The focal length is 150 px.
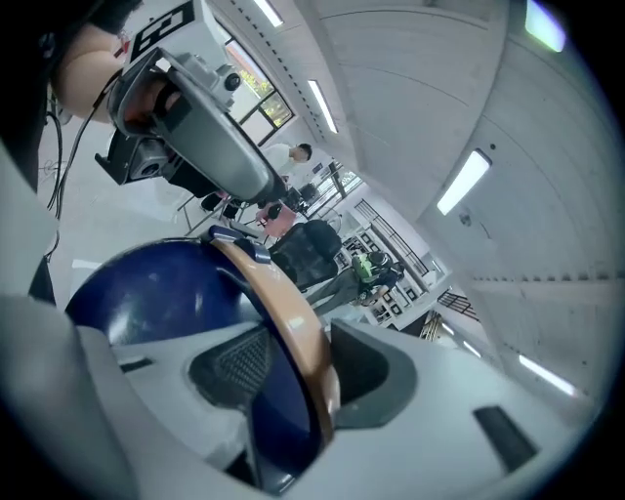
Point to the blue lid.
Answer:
[146,292]

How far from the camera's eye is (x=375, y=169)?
291.7cm

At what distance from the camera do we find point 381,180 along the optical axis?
303.7cm

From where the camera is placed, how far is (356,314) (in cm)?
206.4

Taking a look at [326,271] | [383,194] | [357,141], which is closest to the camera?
[326,271]

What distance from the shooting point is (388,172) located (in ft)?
8.426

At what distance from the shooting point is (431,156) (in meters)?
1.388

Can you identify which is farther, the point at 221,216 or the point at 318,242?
the point at 221,216

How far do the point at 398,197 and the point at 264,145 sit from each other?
3683 mm

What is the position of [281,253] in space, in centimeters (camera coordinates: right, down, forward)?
(-18.3, 3.5, 114.6)

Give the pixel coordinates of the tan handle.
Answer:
(282, 307)

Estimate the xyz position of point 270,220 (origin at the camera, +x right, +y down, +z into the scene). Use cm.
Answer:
(-55.8, -45.8, 229.5)

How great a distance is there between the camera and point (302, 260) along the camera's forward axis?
3.555ft

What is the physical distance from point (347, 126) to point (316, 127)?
5.756 ft

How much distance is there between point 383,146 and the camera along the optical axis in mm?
2112

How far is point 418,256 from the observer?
21.361 ft

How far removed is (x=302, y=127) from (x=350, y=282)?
13.954 ft

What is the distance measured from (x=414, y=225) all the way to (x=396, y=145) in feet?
5.764

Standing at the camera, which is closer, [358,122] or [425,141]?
[425,141]
